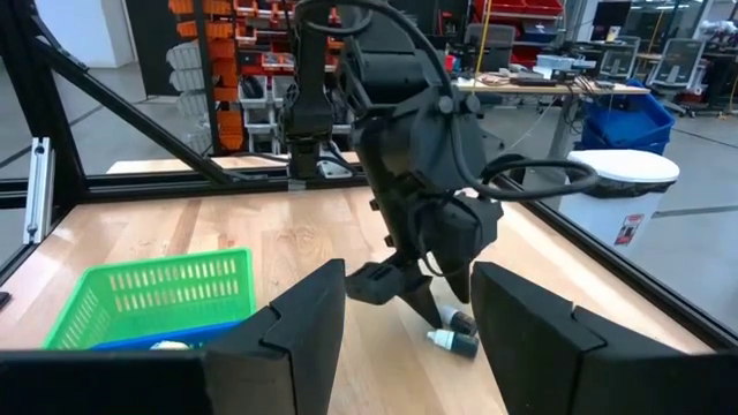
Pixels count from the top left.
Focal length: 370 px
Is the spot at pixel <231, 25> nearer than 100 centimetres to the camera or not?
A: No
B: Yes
A
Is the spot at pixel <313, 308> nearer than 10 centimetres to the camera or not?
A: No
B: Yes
B
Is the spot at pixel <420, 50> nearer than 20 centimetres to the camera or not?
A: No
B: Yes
A
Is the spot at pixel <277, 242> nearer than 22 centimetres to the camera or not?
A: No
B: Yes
A
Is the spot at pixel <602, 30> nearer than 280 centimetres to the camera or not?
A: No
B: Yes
A
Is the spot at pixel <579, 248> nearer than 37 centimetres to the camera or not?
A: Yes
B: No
B
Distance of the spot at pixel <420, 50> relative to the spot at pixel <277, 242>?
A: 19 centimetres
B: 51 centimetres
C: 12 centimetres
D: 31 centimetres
D
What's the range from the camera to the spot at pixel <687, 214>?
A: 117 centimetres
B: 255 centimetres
B
